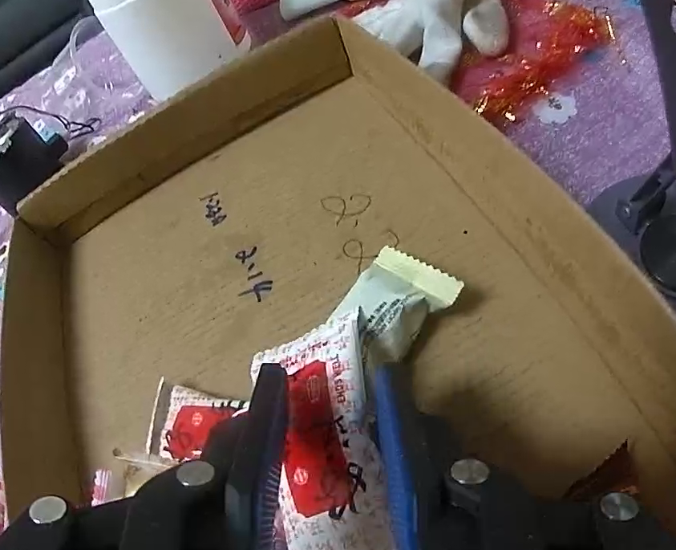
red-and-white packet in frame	yes
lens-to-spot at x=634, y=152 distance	6.9 inches
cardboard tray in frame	yes
